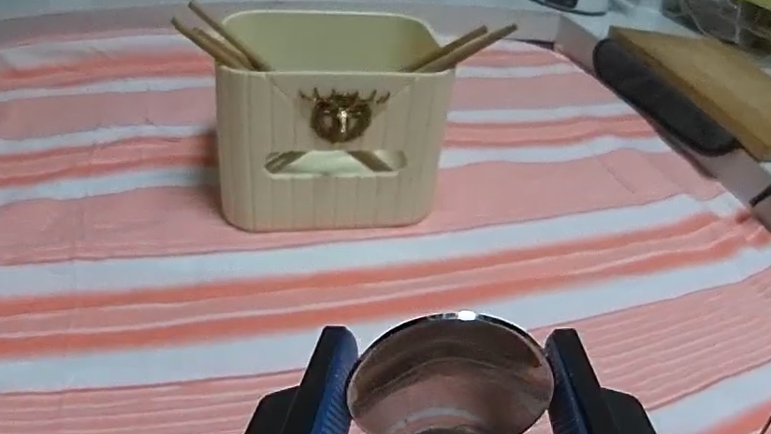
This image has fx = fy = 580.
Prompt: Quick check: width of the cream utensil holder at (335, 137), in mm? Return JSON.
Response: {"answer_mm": 153}

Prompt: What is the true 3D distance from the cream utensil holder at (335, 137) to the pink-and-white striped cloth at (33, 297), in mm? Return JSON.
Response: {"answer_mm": 232}

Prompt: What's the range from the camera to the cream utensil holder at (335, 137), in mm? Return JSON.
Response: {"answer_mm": 371}

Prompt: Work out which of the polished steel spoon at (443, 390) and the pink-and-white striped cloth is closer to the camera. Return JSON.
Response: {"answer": "polished steel spoon"}

